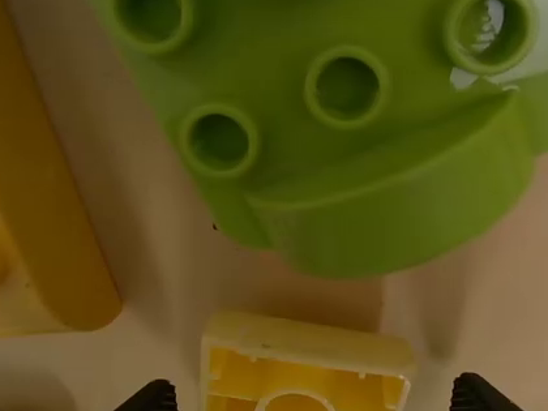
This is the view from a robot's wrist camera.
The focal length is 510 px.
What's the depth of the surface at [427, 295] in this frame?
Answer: About 94 mm
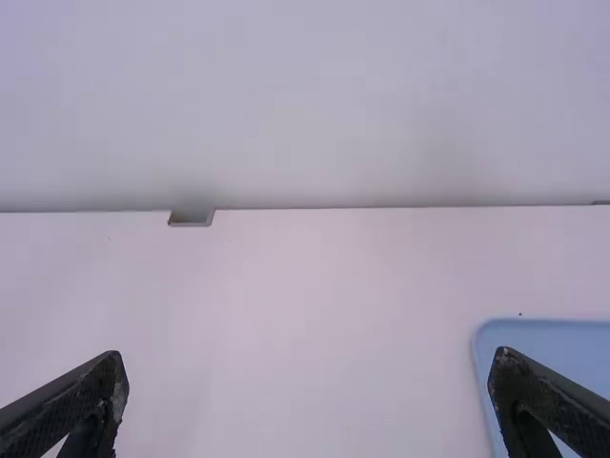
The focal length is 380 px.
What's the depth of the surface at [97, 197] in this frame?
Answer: About 566 mm
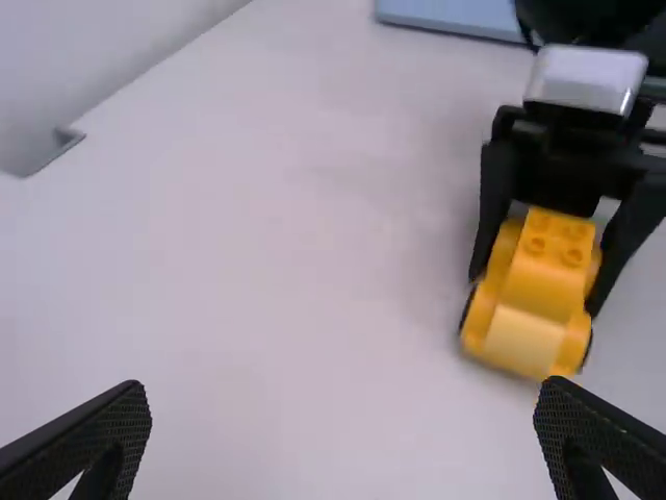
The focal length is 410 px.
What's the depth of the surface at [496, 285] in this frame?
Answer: About 210 mm
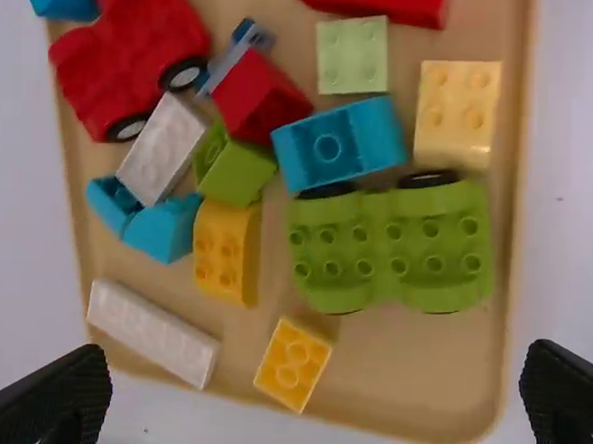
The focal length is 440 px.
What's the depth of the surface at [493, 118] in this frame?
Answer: About 174 mm
